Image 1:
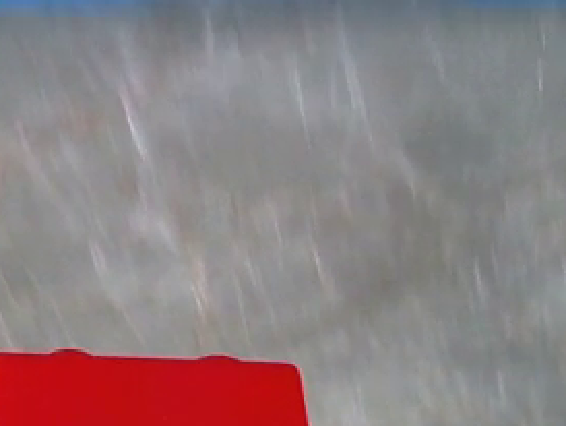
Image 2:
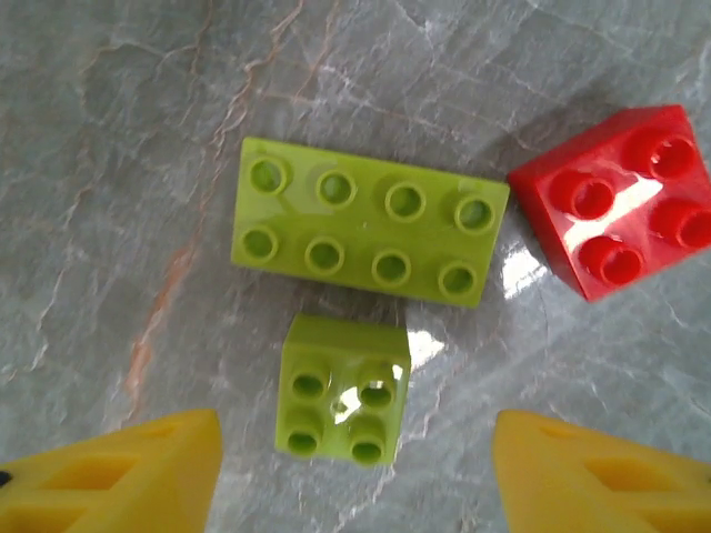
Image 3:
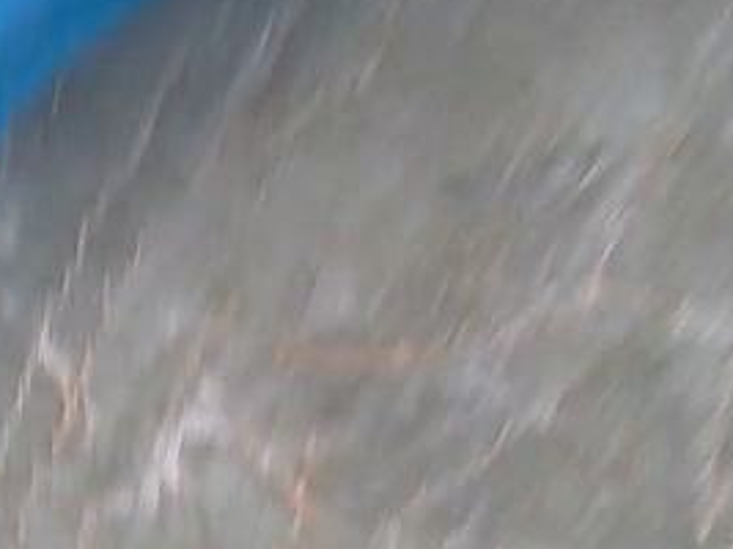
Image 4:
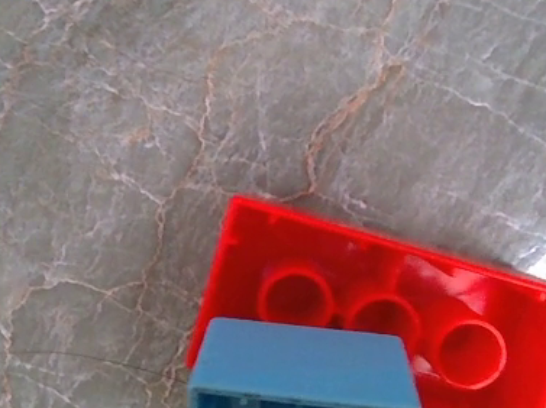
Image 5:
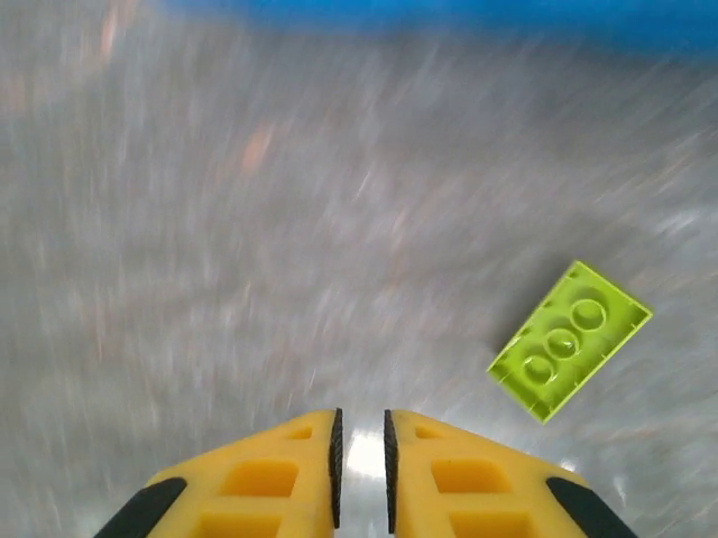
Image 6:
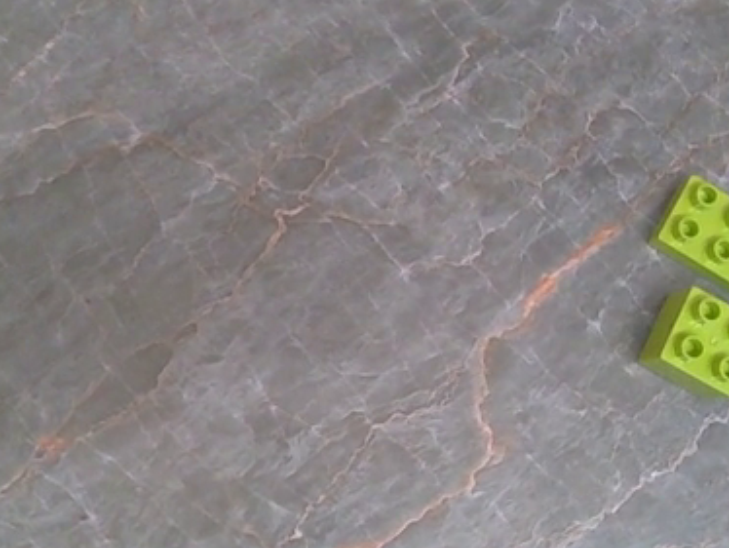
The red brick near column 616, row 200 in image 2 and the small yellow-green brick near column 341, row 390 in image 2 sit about 7.5 centimetres from each other.
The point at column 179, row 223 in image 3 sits 19.1 centimetres from the camera.
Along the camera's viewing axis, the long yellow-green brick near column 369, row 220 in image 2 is 10.3 centimetres out.
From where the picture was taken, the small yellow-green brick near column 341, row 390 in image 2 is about 10.7 centimetres away.
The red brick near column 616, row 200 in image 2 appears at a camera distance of 9.1 centimetres.
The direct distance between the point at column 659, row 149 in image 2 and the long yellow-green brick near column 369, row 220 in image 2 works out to 6.1 centimetres.
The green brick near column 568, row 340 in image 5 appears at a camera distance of 18.5 centimetres.
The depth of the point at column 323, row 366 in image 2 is 10.4 centimetres.
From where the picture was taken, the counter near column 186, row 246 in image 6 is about 29.8 centimetres away.
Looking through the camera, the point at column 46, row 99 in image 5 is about 26.0 centimetres away.
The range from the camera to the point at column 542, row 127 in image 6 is 32.6 centimetres.
